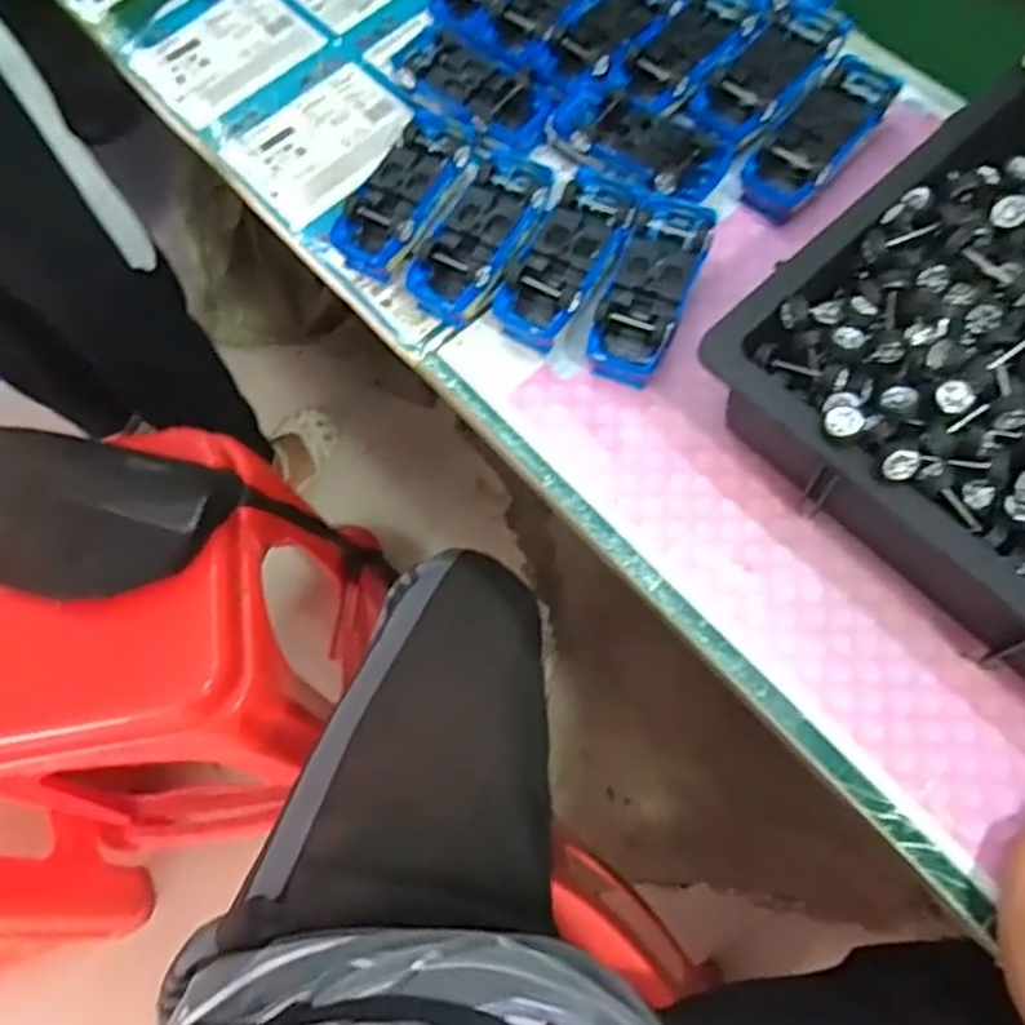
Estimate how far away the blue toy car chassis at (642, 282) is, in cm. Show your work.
Endpoints: (683, 202), (609, 379)
Actual size ≈ 13.0 cm
Apparent size = sqrt((683 - 609)^2 + (379 - 202)^2) = 192 px
Focal length ≈ 840 px
Distance from the camera = focal length * actual size / apparent size = 840 * 13.0 / 192 = 56.9 cm
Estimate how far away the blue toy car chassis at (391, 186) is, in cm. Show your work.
Endpoints: (452, 131), (347, 267)
Actual size ≈ 12.6 cm
Apparent size = sqrt((452 - 347)^2 + (267 - 131)^2) = 172 px
Distance from the camera = focal length * actual size / apparent size = 840 * 12.6 / 172 = 61.5 cm
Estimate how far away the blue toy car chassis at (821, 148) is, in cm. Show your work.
Endpoints: (884, 71), (753, 209)
Actual size ≈ 13.8 cm
Apparent size = sqrt((884 - 753)^2 + (209 - 71)^2) = 190 px
Distance from the camera = focal length * actual size / apparent size = 840 * 13.8 / 190 = 61.0 cm
